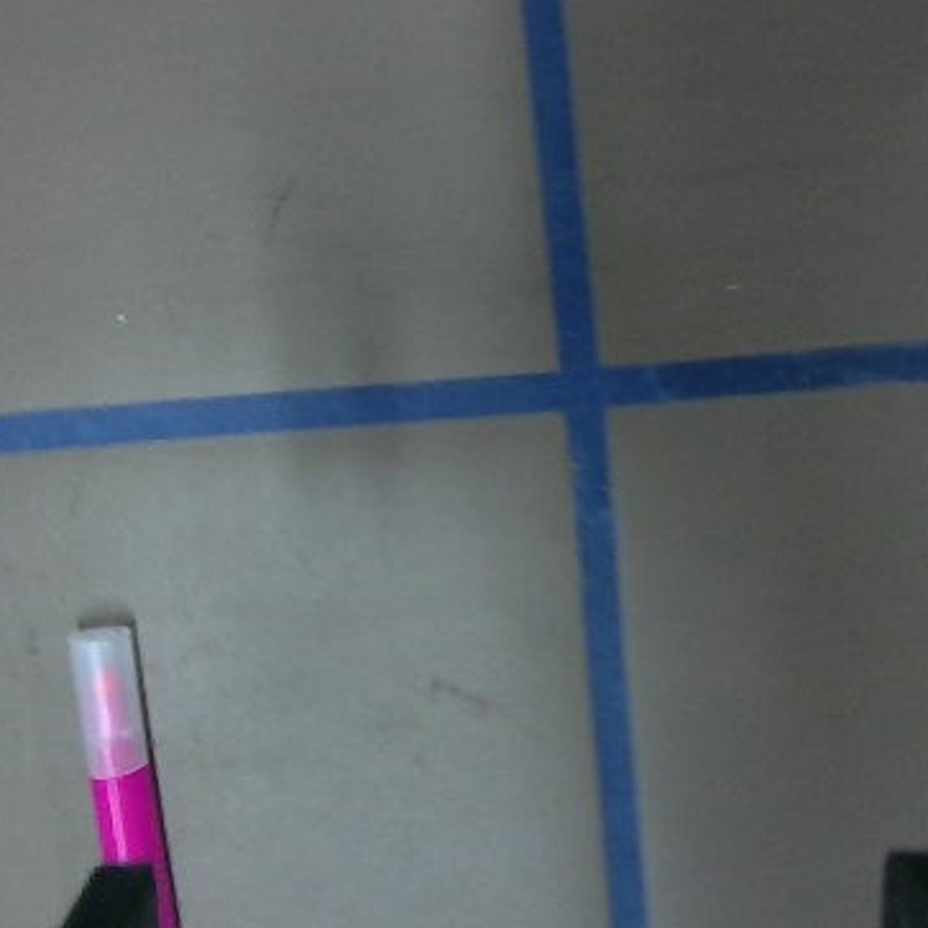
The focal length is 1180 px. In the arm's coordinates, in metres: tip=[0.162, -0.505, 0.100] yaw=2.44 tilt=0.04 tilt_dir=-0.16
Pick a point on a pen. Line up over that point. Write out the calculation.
Pen: at (98, 650)
Going straight down, the gripper lands at: (491, 616)
Gap right in the picture: about -0.099 m
Gap up in the picture: about -0.009 m
Picture right, in the arm's axes = (cos(yaw), sin(yaw)) = (cos(2.44), sin(2.44)) = (-0.764, 0.645)
Picture up, in the arm's axes = (-sin(yaw), cos(yaw)) = (-0.645, -0.764)
Move = gap right * picture right + gap up * picture up = -0.099 * (-0.764, 0.645) + (-0.009) * (-0.645, -0.764) = (0.081, -0.057) m
Goal = tip + move = (0.162, -0.505) + (0.081, -0.057) = (0.243, -0.562) m
Length of the move = sqrt(0.081^2 + (-0.057)^2) = 0.099 m
Lined up already (within 0.02 m)? 0.099 >= 0.02, so no
